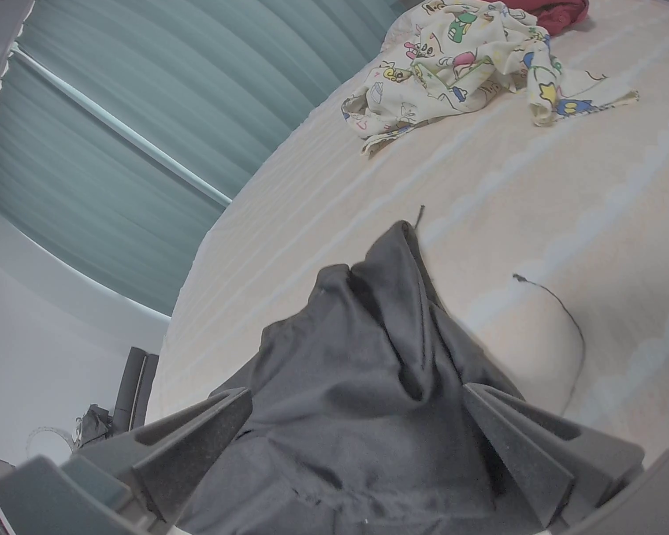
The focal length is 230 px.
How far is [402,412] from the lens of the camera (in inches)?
4.25

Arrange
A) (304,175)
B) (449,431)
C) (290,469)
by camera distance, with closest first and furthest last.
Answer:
1. (449,431)
2. (290,469)
3. (304,175)

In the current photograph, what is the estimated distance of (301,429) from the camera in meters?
0.144

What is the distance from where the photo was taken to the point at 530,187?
0.124 metres

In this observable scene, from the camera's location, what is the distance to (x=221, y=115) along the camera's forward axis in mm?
1159

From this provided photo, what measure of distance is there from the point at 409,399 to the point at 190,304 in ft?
2.734

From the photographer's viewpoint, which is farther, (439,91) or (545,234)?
(439,91)

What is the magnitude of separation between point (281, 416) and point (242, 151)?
1.556 m

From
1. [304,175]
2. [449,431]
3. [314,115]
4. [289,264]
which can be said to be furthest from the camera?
[314,115]

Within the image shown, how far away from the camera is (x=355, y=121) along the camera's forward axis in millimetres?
314

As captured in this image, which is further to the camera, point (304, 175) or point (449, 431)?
point (304, 175)

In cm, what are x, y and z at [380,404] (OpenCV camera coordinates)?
(2.6, 7.9, 11.8)

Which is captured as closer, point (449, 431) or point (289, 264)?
point (449, 431)

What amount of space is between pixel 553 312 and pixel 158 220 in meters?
2.073

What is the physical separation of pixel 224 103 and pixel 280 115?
0.347m

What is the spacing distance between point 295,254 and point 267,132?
1.322 metres

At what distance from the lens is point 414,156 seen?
235 mm

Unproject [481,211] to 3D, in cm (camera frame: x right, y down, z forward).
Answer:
(10.8, -4.2, 14.6)

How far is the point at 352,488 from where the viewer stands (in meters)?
0.101

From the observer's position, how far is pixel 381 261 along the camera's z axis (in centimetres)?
17.5

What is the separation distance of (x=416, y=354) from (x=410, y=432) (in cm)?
4.3

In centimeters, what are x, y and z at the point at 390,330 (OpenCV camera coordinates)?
(3.6, 4.1, 14.1)

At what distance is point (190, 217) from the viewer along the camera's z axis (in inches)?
61.22
